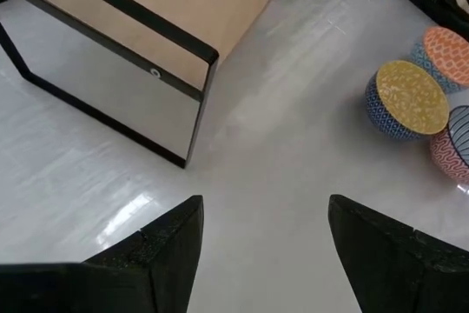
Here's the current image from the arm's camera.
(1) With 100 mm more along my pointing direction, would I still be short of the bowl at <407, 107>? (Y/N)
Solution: Y.
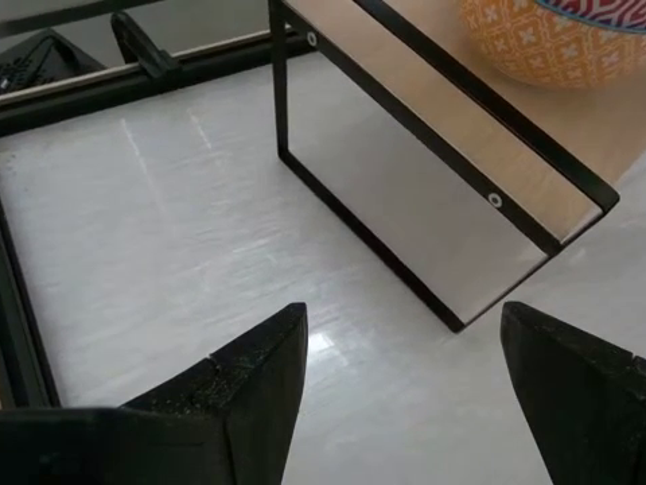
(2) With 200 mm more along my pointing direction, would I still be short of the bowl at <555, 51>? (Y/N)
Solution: N.
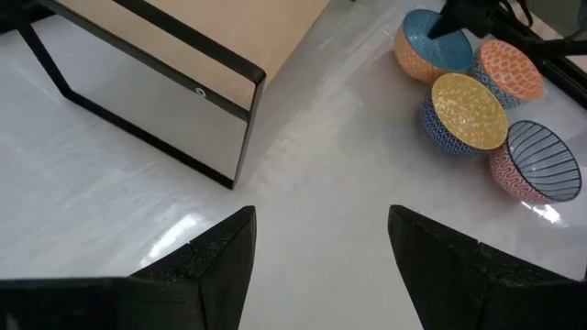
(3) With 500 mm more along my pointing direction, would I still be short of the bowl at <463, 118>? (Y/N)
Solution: N.
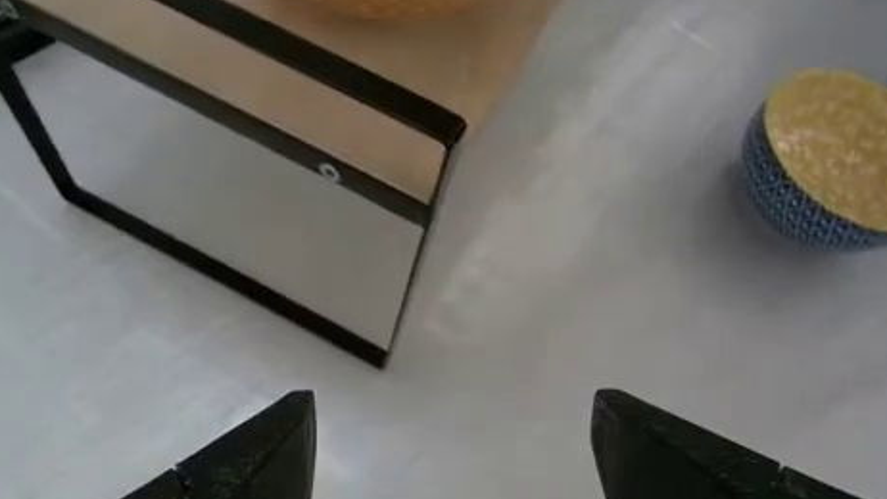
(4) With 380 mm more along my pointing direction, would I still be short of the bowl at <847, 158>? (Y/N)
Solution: N.
